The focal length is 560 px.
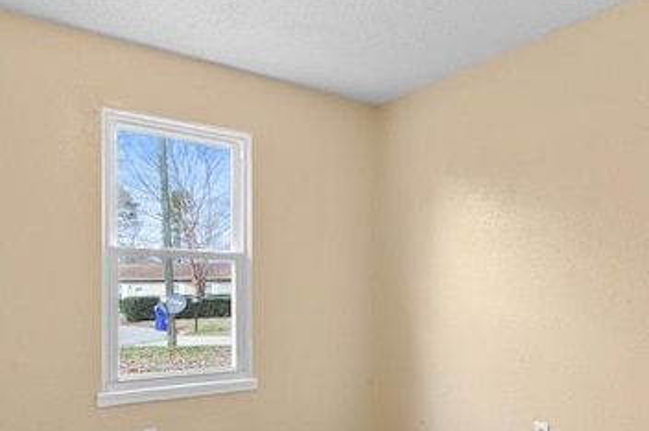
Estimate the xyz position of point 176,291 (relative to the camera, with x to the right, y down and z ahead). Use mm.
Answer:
(-875, 454, 3216)

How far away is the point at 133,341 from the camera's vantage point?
3006 millimetres

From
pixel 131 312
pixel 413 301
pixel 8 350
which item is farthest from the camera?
pixel 413 301

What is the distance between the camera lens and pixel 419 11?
2.89 meters

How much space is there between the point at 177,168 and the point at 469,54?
5.99ft

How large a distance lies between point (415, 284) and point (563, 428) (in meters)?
1.28

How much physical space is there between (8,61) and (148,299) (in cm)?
139

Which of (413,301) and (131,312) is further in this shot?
(413,301)

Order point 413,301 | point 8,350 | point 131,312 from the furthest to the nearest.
point 413,301 → point 131,312 → point 8,350

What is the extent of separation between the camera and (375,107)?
4248 mm

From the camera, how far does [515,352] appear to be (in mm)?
3126

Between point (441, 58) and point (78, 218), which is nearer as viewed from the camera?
point (78, 218)

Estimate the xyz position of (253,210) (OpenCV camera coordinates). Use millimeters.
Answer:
(-455, -20, 3540)

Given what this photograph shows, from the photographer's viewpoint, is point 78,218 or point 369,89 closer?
point 78,218

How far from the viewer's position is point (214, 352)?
333 cm

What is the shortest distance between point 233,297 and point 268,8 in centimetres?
167

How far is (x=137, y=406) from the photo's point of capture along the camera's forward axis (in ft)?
9.55

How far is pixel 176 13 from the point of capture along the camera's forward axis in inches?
111

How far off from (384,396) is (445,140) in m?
1.82

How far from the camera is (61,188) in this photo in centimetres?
281

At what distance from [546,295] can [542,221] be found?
394 mm

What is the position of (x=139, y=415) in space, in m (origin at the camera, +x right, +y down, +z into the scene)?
(-1.01, 1.09, 2.91)

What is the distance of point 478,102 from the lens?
350 cm
